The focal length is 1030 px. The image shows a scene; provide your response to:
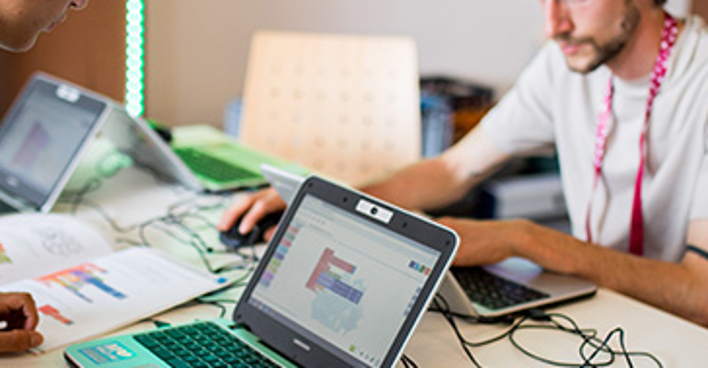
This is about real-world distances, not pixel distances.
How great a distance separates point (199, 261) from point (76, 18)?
4.82ft

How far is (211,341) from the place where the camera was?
128 centimetres

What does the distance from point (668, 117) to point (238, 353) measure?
3.18 ft

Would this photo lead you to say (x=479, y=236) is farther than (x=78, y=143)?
No

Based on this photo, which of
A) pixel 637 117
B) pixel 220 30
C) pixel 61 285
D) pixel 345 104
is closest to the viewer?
pixel 61 285

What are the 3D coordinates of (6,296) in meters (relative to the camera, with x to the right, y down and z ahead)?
(-0.45, 0.15, 1.31)

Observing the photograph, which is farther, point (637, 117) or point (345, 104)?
point (345, 104)

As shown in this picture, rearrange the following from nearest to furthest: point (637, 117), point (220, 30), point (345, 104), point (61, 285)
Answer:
1. point (61, 285)
2. point (637, 117)
3. point (345, 104)
4. point (220, 30)

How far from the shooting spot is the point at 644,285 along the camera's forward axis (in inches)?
64.3

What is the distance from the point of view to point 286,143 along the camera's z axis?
293 cm

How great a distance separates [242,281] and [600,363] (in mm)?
544

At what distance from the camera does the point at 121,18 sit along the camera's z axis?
305cm

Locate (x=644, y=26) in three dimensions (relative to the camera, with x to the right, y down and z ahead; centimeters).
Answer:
(52, -28, 188)

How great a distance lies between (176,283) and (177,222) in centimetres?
39

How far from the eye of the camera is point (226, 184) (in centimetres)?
210

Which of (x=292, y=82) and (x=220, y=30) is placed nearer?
(x=292, y=82)

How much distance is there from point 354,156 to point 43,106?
1038 millimetres

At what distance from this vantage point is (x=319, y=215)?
52.2 inches

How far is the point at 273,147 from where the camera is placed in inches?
116

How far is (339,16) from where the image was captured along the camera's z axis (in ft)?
12.1

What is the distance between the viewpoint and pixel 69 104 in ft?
6.67

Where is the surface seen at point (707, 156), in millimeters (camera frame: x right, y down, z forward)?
(600, -46, 1781)

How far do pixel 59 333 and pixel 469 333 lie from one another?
1.80 feet
